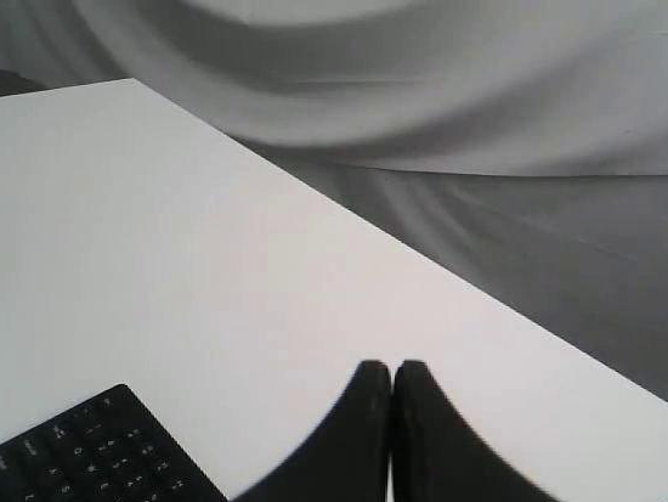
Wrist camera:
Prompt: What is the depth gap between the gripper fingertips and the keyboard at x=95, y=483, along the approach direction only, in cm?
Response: 23.6

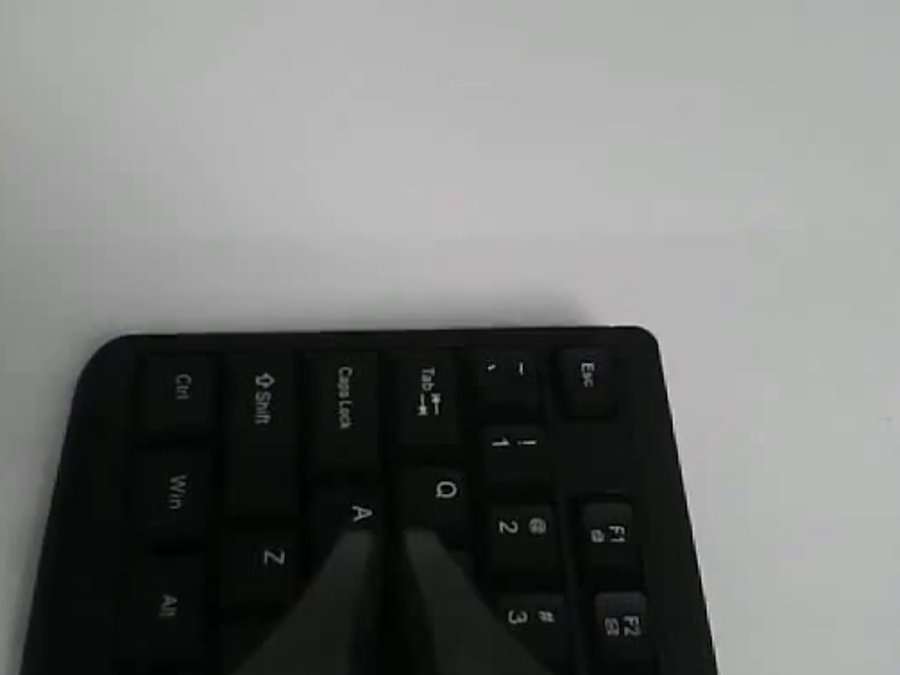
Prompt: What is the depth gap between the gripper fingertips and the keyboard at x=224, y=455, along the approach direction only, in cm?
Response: 8.1

